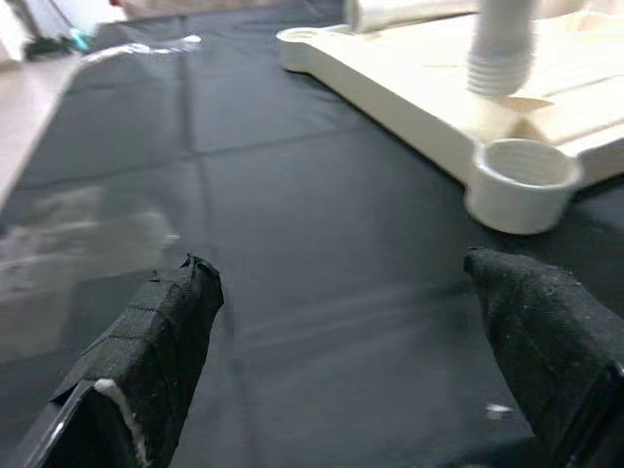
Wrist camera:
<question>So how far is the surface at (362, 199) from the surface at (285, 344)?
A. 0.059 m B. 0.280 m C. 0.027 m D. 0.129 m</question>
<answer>D</answer>
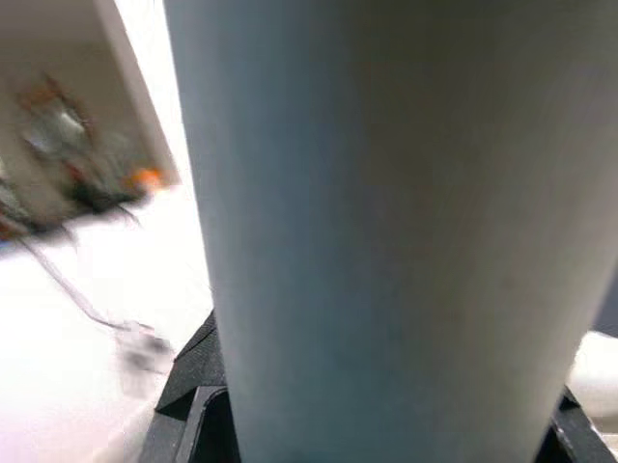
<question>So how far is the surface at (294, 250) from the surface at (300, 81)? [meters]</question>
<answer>0.019 m</answer>
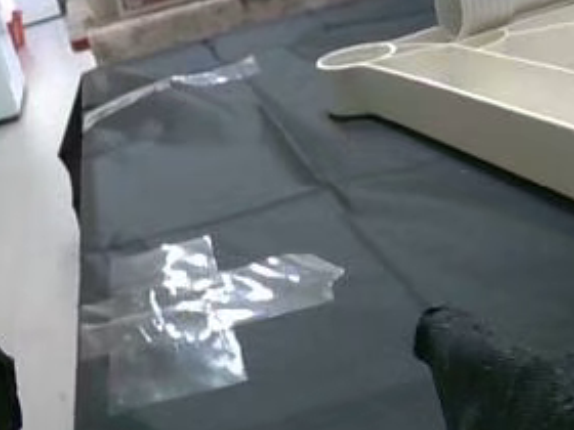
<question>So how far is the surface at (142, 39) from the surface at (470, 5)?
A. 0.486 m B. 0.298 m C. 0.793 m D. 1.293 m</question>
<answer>C</answer>
